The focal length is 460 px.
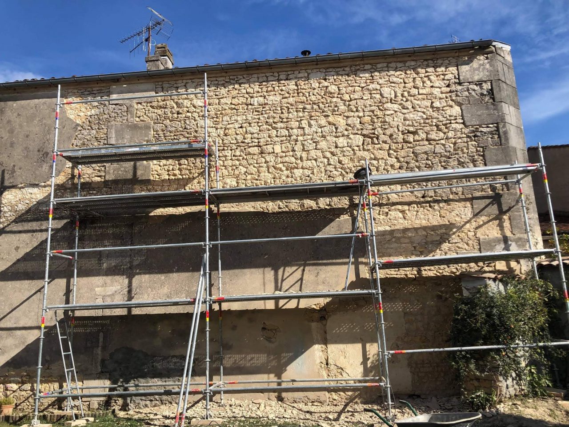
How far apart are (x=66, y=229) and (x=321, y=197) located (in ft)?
13.6

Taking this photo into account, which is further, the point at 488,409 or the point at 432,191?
the point at 432,191

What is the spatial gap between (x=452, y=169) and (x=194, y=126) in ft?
13.9

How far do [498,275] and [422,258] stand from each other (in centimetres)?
131

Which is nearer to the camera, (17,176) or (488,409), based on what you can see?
(488,409)

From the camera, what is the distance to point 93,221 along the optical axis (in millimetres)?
7465

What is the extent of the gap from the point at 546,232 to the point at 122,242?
7.58 meters

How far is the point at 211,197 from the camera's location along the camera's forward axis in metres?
6.81

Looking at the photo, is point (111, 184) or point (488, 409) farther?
point (111, 184)

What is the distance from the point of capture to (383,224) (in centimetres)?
712

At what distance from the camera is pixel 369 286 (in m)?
6.88

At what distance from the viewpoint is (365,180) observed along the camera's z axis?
633 cm

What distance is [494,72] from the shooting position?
7559mm

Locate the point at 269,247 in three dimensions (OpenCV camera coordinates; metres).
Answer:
(-0.23, 0.53, 7.09)

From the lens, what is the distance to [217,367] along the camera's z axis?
266 inches

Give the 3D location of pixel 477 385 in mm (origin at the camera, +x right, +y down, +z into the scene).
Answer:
(2510, 2238, 5988)

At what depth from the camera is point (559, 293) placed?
6.71 metres

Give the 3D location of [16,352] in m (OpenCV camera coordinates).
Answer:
(-4.11, 2.13, 7.05)

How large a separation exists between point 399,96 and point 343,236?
9.49ft

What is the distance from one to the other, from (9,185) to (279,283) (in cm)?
489

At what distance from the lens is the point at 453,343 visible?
625 cm
